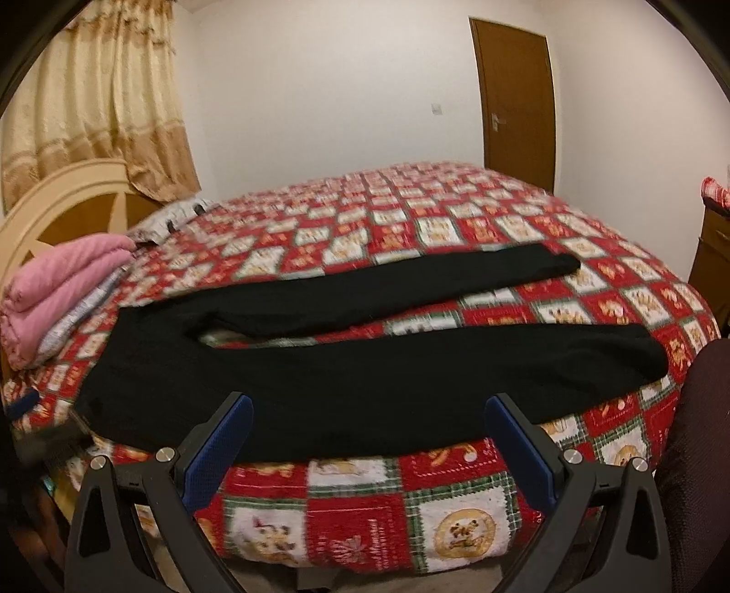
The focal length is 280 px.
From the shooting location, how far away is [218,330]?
349mm

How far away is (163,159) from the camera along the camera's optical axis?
1210mm

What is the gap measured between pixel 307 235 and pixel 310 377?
469 millimetres

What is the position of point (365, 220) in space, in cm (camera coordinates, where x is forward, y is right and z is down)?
(66.8, -0.7, -23.2)

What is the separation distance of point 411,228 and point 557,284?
32.4cm

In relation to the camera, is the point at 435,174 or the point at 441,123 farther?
the point at 441,123

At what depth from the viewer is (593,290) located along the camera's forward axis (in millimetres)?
329

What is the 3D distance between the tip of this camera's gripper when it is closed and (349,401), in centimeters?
13.0

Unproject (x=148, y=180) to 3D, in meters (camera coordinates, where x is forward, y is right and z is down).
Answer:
(1.103, -1.260, -0.767)

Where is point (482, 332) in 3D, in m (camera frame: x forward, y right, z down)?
(0.294, 0.127, 0.020)

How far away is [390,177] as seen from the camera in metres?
1.185

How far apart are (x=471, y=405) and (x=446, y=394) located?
2.6cm

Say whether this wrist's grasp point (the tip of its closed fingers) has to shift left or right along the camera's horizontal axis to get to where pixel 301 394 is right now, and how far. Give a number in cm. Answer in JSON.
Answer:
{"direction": "left", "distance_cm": 6.6}

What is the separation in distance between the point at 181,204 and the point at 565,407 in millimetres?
1587

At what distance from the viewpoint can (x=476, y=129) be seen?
2038 mm

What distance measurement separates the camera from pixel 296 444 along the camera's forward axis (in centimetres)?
22.0

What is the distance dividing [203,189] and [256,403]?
223.5 cm

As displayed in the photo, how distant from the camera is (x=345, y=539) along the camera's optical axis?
16.8 centimetres

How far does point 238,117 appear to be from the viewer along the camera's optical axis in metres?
1.728

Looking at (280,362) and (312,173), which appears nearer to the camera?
(280,362)

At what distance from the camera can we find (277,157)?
2005 mm

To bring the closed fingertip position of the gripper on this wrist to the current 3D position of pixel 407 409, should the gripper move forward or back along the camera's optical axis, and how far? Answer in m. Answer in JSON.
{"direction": "forward", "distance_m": 0.110}

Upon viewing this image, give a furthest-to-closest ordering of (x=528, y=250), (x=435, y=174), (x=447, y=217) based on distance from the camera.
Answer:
(x=435, y=174)
(x=447, y=217)
(x=528, y=250)

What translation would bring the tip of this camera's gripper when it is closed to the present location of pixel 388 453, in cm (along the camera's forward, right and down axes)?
(8.8, 1.6, 8.2)

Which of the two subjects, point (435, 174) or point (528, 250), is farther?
point (435, 174)

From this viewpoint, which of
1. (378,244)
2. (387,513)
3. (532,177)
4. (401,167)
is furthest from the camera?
(532,177)

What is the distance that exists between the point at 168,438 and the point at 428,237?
53.7cm
